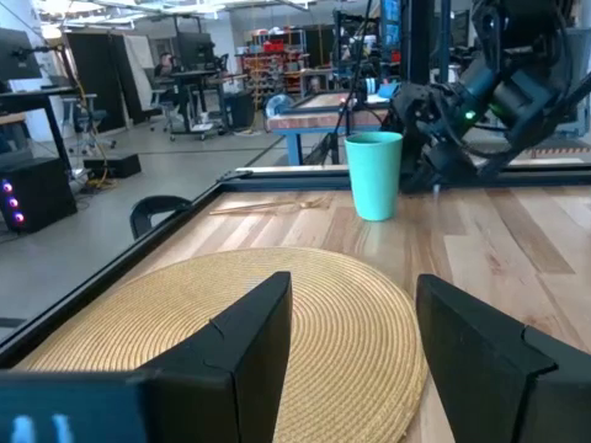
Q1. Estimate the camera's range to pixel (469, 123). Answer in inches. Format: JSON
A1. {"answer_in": 19.4}

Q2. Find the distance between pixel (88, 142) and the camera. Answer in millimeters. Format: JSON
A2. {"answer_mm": 4217}

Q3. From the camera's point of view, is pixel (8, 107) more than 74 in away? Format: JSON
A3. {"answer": true}

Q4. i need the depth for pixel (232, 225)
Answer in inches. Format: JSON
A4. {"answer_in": 25.4}

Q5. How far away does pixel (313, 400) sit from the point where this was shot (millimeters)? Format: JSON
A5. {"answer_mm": 297}

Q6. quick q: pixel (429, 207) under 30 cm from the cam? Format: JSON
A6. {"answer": false}

